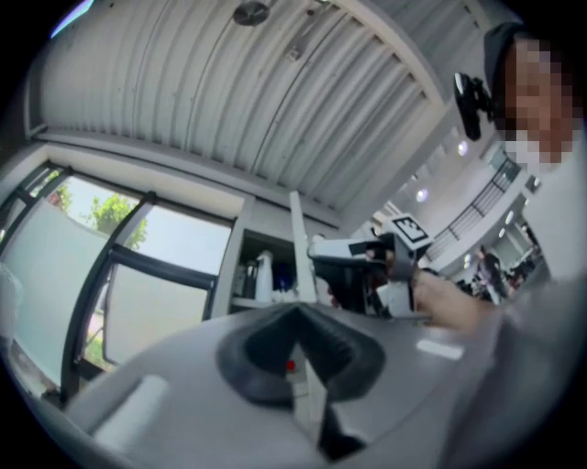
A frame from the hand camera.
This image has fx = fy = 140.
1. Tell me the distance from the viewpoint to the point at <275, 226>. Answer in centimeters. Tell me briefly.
121.3 centimetres, roughly.
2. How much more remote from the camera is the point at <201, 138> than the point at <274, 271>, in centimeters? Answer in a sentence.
That's about 37.9 centimetres.
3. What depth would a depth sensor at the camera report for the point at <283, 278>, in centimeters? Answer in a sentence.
The camera is 59.1 centimetres from the point at <283, 278>.
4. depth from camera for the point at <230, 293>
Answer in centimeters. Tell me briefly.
Somewhere near 28.9 centimetres.
